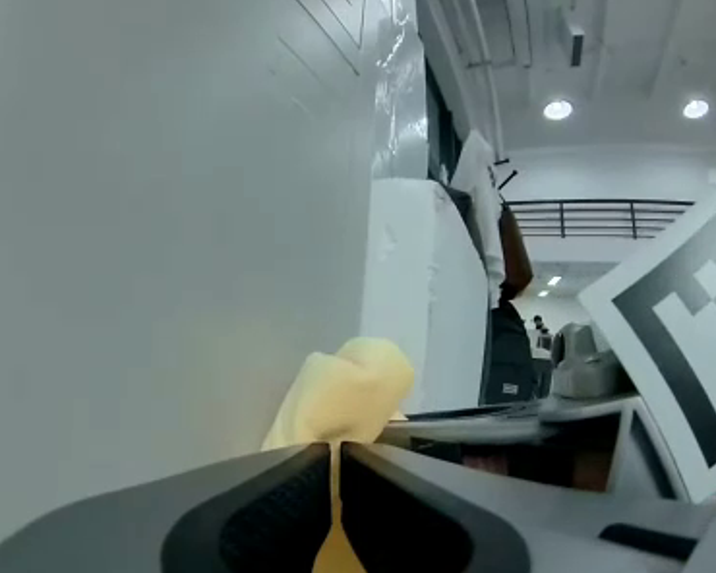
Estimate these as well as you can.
When you look at this picture and think about how far things are from the camera, which would you say is nearer, point [122, 415] or point [473, 103]?

Point [122, 415]

Compute the depth of point [111, 130] in camera coordinates. No need to be exact.

Roughly 7 centimetres

Find the distance between point [575, 471] and the camera. No need to be exact.

Roughly 7 centimetres

Not the pixel distance, the real one: how far is point [122, 415] from point [473, 103]? No need to be exact.

Roughly 567 centimetres

So how much further back is point [200, 242] than point [91, 448], then? No need to be exact.

Roughly 4 centimetres

What distance is there between point [262, 111] and point [91, 448]? No need to be exact.

Roughly 16 centimetres

What is the distance between the camera and point [262, 111]? No need to be exact.

Roughly 13 centimetres

Compute the norm of the vector from point [111, 130] to point [200, 242]. No need to be exact.

Roughly 5 centimetres

